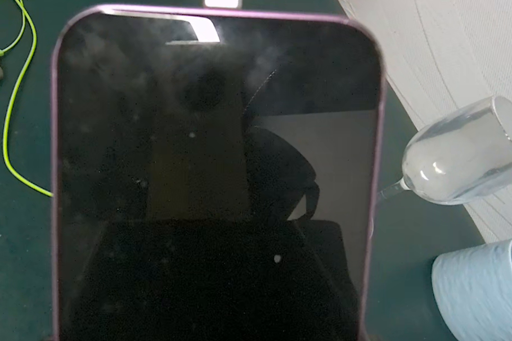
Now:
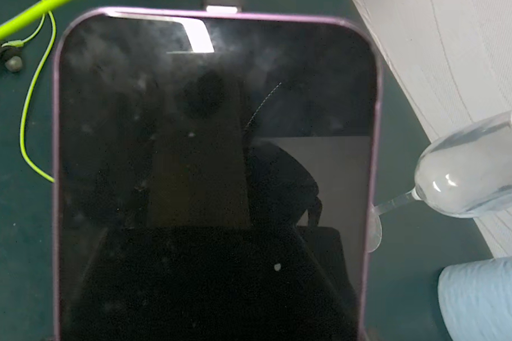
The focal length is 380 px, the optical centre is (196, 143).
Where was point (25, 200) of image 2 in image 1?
[10, 210]
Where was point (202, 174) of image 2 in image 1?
moved
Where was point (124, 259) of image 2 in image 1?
moved
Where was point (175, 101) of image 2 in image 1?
moved
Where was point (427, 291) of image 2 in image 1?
[421, 279]
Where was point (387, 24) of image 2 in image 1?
[371, 18]
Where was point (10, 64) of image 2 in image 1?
out of view
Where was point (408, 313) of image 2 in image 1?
[403, 303]
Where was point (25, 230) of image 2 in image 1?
[11, 240]
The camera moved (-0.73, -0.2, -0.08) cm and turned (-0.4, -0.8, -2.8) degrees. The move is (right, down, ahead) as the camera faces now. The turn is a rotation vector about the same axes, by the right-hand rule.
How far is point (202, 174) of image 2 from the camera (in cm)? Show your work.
Same point in image 1: it moved, so can't triangulate
Depth: about 7.8 cm
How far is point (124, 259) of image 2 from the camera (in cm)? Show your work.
Same point in image 1: it moved, so can't triangulate
Depth: about 7.9 cm
